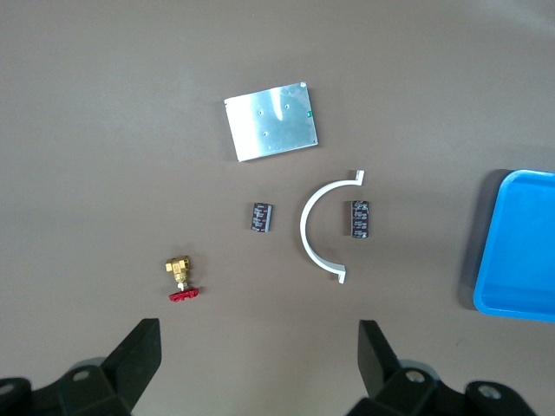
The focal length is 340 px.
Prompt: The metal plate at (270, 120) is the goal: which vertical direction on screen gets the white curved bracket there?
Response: up

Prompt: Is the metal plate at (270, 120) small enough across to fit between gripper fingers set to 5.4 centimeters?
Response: no

